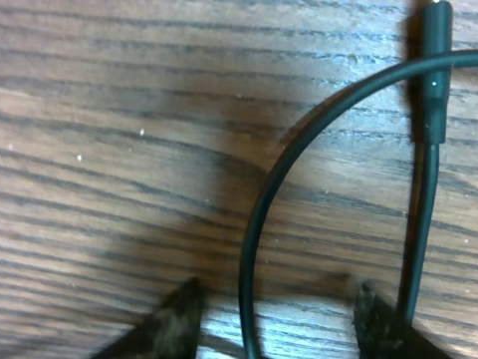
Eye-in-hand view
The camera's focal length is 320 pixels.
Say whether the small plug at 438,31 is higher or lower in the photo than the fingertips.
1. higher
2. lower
1.
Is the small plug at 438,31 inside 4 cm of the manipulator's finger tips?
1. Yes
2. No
2.
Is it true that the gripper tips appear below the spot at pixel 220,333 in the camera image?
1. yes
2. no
2.
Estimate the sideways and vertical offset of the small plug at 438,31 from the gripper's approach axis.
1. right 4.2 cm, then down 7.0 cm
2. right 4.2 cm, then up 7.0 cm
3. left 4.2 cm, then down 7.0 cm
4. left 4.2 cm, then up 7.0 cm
2.
